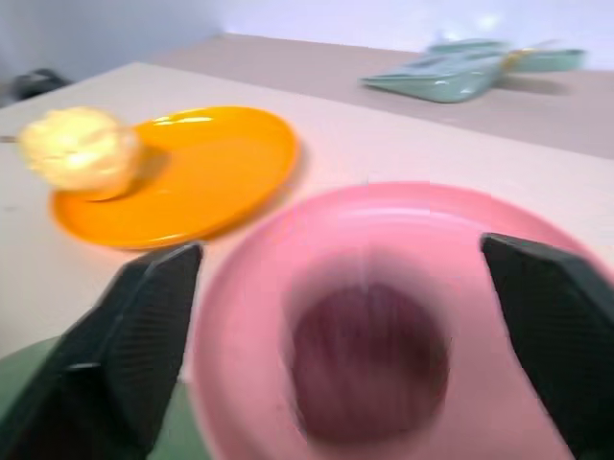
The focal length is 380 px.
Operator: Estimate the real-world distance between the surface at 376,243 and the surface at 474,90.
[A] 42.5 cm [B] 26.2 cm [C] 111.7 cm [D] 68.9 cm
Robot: B
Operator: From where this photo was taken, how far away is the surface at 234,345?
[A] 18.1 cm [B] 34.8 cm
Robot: A
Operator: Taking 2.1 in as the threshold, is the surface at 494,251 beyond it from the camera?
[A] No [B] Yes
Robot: B
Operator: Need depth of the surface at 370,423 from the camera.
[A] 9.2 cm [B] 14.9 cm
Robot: B
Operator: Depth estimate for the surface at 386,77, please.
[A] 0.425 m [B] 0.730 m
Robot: A
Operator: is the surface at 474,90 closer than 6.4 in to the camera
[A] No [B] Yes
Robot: A
